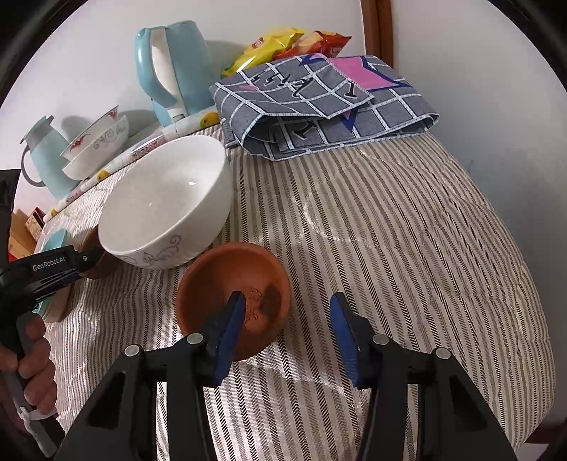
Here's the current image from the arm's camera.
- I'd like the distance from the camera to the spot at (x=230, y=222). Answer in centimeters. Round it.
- Approximately 18 centimeters.
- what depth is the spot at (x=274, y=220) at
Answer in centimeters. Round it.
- It's 17 centimeters away.
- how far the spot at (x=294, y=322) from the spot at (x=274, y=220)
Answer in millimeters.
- They're about 82 millimeters apart.
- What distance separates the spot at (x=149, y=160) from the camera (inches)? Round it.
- It's 7 inches away.
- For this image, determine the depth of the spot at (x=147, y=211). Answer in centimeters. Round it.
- 17 centimeters, roughly.
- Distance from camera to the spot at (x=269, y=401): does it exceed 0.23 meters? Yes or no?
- no
